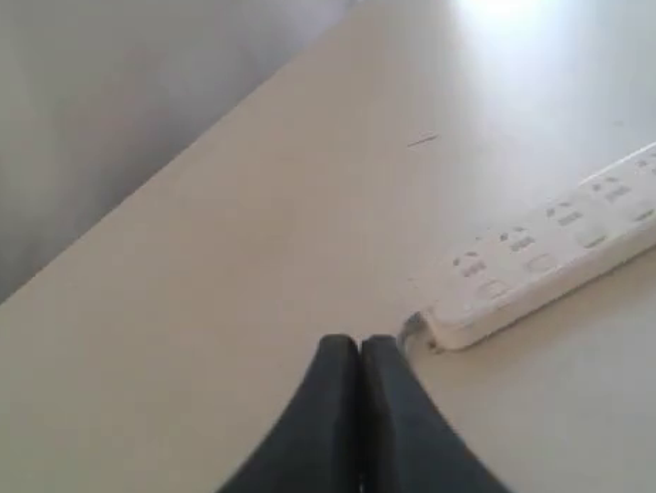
**closest to cam between the surface at <528, 64> and the power strip at <577, 239>?**
The power strip at <577, 239> is nearer.

**How far apart, point to point, are the surface at <443, 131> and the power strip at <577, 239>? No need to be exact.**
214 millimetres or so.

**the depth at the surface at <188, 179>? No need to be exact.**
Somewhere near 741 millimetres.

